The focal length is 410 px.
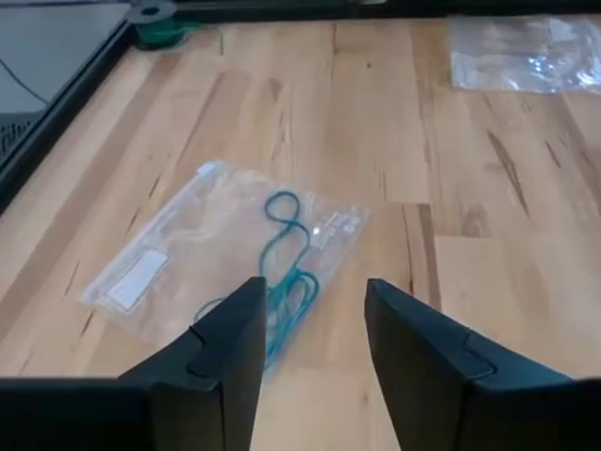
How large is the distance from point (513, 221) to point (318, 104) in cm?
21.2

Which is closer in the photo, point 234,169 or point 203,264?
point 203,264

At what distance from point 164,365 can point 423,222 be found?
0.896 ft

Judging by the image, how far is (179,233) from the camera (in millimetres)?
312

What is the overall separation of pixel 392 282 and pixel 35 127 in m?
0.372

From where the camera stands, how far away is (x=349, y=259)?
0.950 feet

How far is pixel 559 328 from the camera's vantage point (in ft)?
0.818

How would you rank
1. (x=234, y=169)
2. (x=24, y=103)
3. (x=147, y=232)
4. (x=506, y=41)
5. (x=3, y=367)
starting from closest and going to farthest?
(x=3, y=367)
(x=147, y=232)
(x=234, y=169)
(x=506, y=41)
(x=24, y=103)

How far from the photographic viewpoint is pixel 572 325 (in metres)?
0.251

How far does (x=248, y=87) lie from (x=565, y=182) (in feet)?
1.021

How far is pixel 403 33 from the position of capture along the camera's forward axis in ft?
1.624

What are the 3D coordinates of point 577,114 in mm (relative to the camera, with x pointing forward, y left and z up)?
(378, -251, 100)

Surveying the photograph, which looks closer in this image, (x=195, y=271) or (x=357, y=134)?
(x=195, y=271)

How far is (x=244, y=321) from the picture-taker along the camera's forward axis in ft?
0.252

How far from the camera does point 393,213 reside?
31.4 centimetres

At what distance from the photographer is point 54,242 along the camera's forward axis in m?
0.314

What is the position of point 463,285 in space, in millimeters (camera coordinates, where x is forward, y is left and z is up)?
(272, -107, -39)

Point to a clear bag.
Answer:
(179,256)
